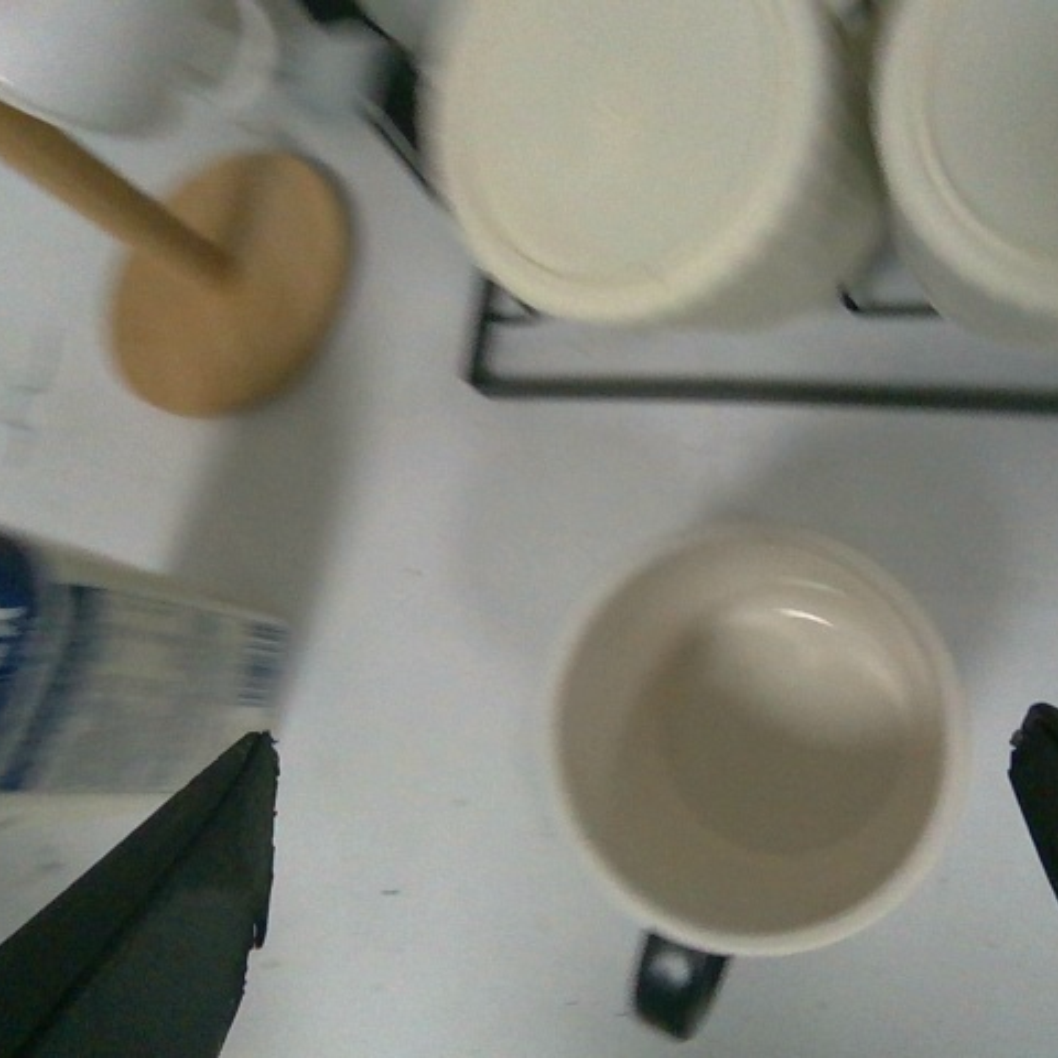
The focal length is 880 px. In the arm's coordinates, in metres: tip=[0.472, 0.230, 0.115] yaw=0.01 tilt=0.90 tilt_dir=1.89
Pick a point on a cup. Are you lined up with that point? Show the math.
Cup: pixel (759, 721)
Where the gripper would land if lowered vertically: (775, 794)
Gap right in the image ≈ -0.003 m
Gap up in the image ≈ 0.022 m
Image right, in the arm's axes = (cos(yaw), sin(yaw)) = (cos(0.01), sin(0.01)) = (1.000, 0.010)
Image up, in the arm's axes = (-sin(yaw), cos(yaw)) = (-0.010, 1.000)
Move = gap right × image right + gap up × image up = -0.003 × (1.000, 0.010) + 0.022 × (-0.010, 1.000) = (-0.003, 0.022) m
New position = tip + move = (0.472, 0.230) + (-0.003, 0.022) = (0.469, 0.252) m
Distance to move = √((-0.003)² + 0.022²) = 0.022 m
Lined up (within 0.02 m)? 0.022 ≥ 0.02, so no
